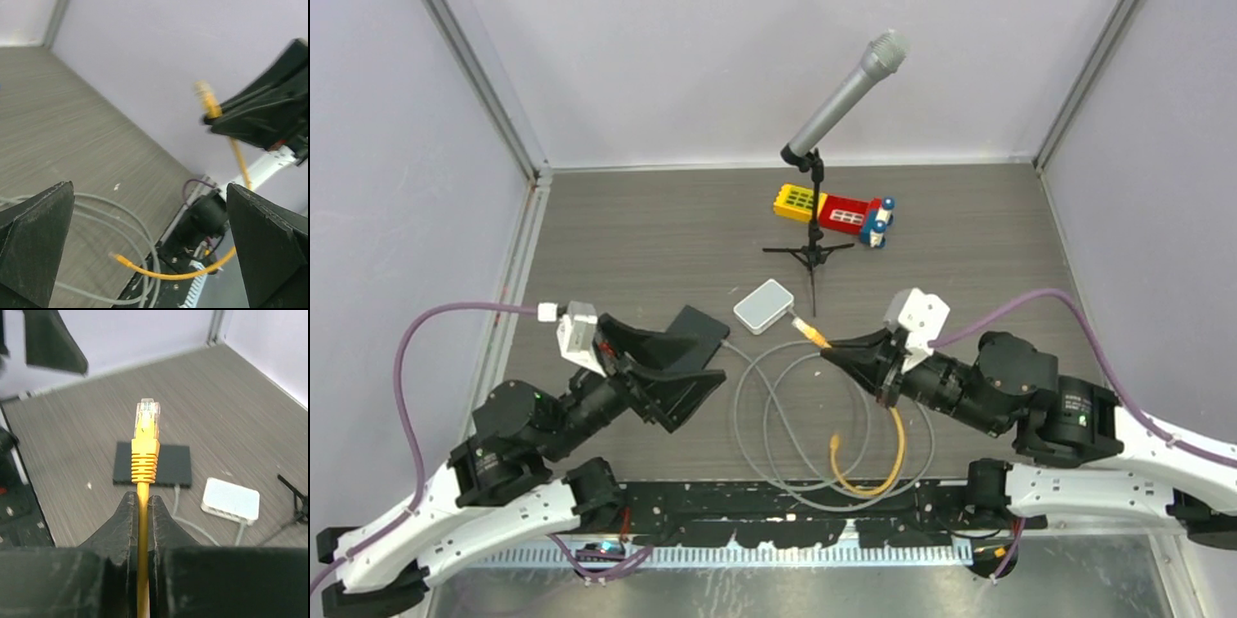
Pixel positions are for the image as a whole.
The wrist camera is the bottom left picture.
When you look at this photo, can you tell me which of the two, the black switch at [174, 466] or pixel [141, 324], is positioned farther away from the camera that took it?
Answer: Pixel [141, 324].
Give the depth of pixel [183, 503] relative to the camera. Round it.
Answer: 55 centimetres.
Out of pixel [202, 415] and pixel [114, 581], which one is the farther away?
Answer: Pixel [202, 415].
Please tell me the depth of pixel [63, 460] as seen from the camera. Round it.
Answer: 59 centimetres.
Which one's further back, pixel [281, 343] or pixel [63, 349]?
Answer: Pixel [281, 343].
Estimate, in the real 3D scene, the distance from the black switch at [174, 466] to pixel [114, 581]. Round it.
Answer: 53 centimetres.
